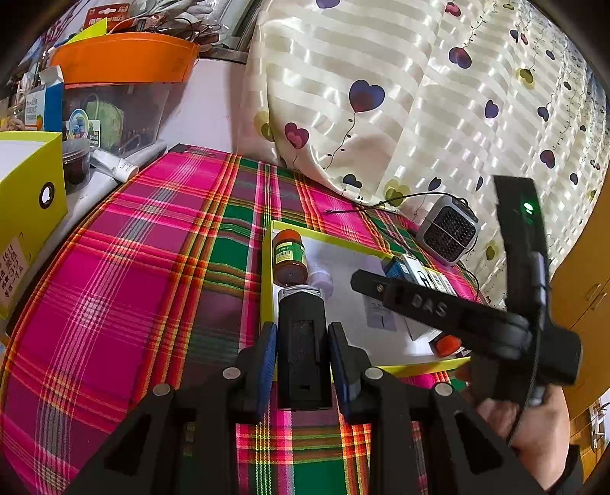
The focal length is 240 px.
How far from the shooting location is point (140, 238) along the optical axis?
186 millimetres

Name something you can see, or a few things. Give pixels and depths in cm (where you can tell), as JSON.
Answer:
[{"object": "clear cap", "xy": [301, 290]}, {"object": "yellow-rimmed white tray", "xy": [267, 265], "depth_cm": 19.2}, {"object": "heart-print curtain", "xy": [419, 95]}]

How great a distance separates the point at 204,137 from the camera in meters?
0.407

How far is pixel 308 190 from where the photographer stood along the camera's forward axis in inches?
16.75

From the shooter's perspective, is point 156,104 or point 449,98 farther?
point 449,98

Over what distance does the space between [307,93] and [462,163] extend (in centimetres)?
39.9

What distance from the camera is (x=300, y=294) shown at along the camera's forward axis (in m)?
0.124

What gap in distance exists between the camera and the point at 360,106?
0.318 meters

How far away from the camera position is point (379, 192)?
0.507 m

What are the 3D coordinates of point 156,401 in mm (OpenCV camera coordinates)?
(-48, 45, 57)

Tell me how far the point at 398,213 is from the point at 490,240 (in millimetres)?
432

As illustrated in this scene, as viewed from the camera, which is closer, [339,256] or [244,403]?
[244,403]

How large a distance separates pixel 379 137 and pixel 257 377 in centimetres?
42.6

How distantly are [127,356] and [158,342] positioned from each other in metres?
0.025

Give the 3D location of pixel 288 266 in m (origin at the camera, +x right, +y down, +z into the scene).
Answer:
(-0.011, -0.001, 0.198)

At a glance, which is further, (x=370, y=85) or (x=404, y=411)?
(x=370, y=85)

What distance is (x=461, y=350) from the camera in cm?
23.5

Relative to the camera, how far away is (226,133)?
409 millimetres
